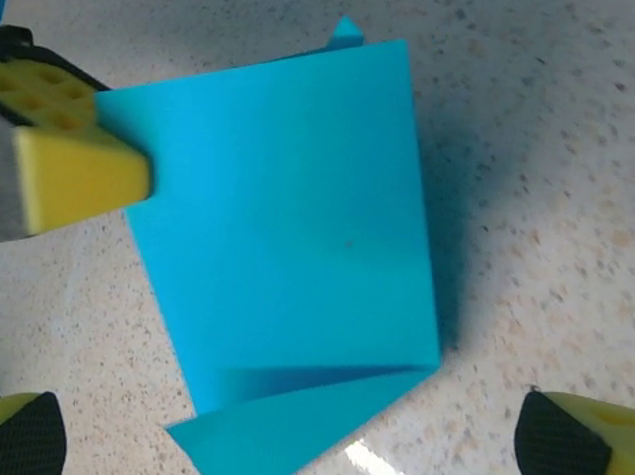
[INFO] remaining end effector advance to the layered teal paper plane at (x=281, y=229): 7.7 cm
